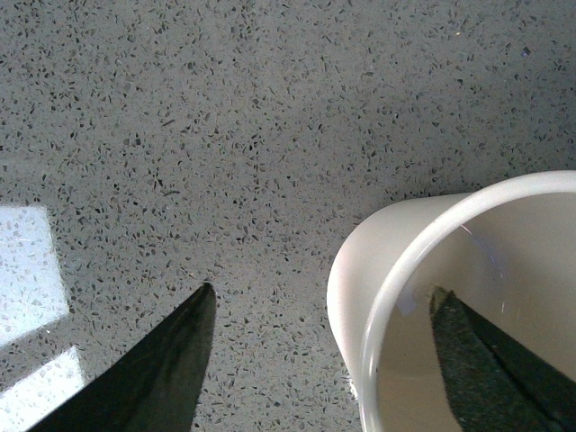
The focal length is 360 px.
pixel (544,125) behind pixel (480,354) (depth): 86 millimetres
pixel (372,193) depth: 161 millimetres
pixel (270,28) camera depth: 158 millimetres
